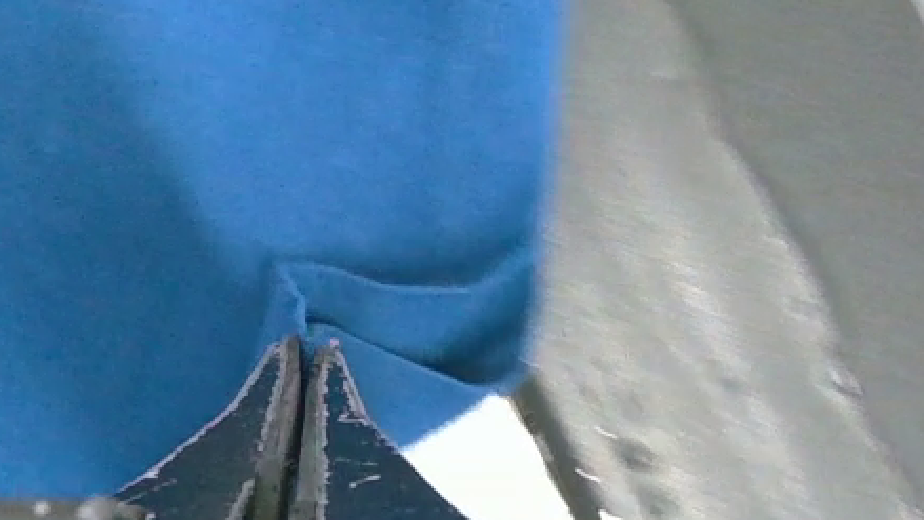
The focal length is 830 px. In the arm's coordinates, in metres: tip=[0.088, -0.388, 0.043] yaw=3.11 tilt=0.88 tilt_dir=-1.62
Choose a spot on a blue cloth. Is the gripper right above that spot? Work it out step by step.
Blue cloth: at (17, 182)
Going straight down, the gripper lands at: (315, 347)
Offset right in the image ~ -0.063 m
Offset up in the image ~ 0.035 m
Image right, in the arm's axes = (cos(yaw), sin(yaw)) = (cos(3.11), sin(3.11)) = (-1.000, 0.032)
Image up, in the arm's axes = (-sin(yaw), cos(yaw)) = (-0.032, -1.000)
Move = offset right * image right + offset up * image up = -0.063 * (-1.000, 0.032) + 0.035 * (-0.032, -1.000) = (0.062, -0.037) m
Target = tip + move = (0.088, -0.388) + (0.062, -0.037) = (0.150, -0.425) m
Distance to move = sqrt(0.062**2 + (-0.037)**2) = 0.072 m
Lined up (within 0.02 m)? 0.072 >= 0.02, so no
